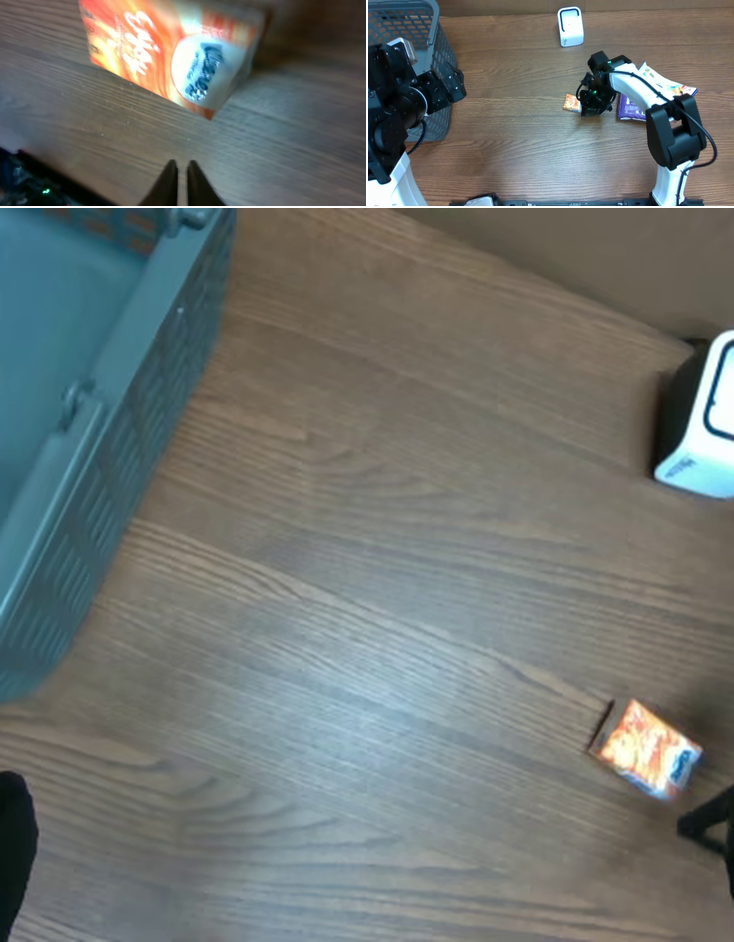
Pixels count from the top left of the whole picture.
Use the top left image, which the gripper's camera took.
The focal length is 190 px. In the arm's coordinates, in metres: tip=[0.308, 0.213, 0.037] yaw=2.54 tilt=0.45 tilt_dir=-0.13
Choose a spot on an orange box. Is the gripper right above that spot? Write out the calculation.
Orange box: pixel (171, 51)
Going straight down, the gripper lands at: (205, 121)
Offset right in the image ≈ -0.008 m
Offset up in the image ≈ 0.058 m
Image right, in the arm's axes = (cos(yaw), sin(yaw)) = (cos(2.54), sin(2.54)) = (-0.824, 0.566)
Image up, in the arm's axes = (-sin(yaw), cos(yaw)) = (-0.566, -0.824)
Move = offset right · image right + offset up · image up = -0.008 · (-0.824, 0.566) + 0.058 · (-0.566, -0.824) = (-0.026, -0.052) m
New position = tip + move = (0.308, 0.213) + (-0.026, -0.052) = (0.282, 0.161) m
Length of the move = √((-0.026)² + (-0.052)²) = 0.058 m
Lined up (within 0.02 m)? 0.058 ≥ 0.02, so no
